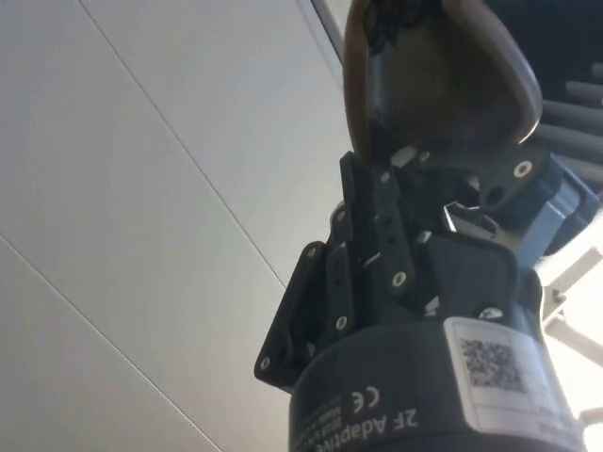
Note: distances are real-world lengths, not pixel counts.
Operator: Distance from the spot at <195, 84> to the spot at <252, 399>?
Robot: 0.83 m
Operator: Give me the range from the camera to the spot at <149, 305>.
Robot: 1.29 m
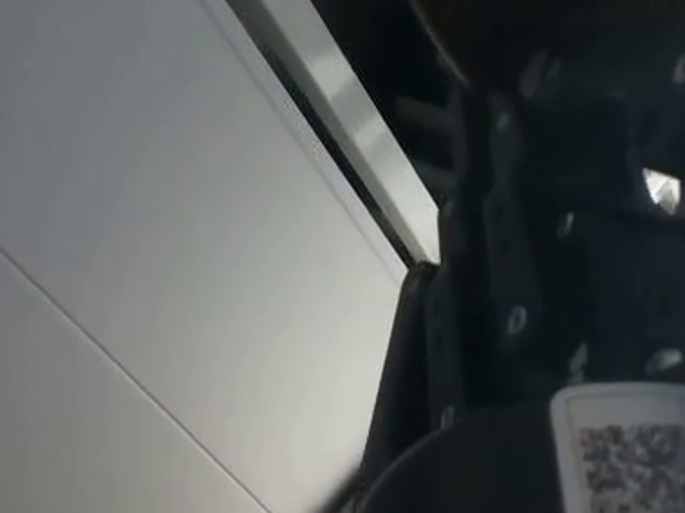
Operator: Distance from the spot at <187, 266> to the spot at <49, 273>?
Robot: 0.17 m
Operator: Give me the range from the camera to the spot at <152, 380>.
Robot: 1.40 m
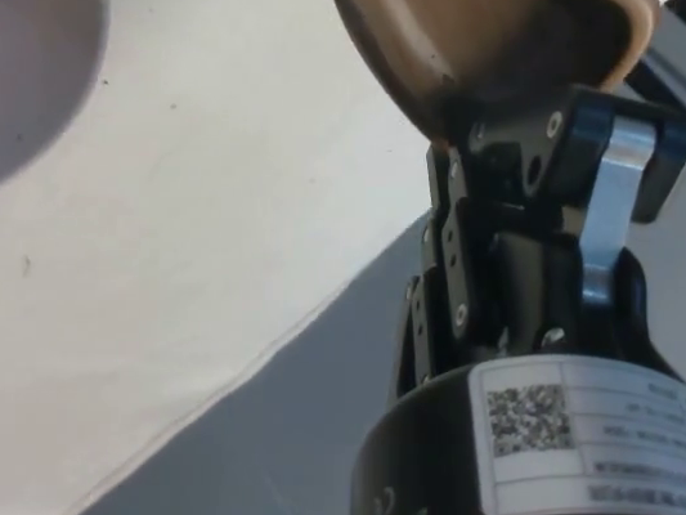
Operator: Distance from the spot at <41, 232> to the spot at <149, 223>?
Robot: 0.06 m
Operator: Give me the range from the camera to the spot at <380, 339>.
Robot: 1.20 m
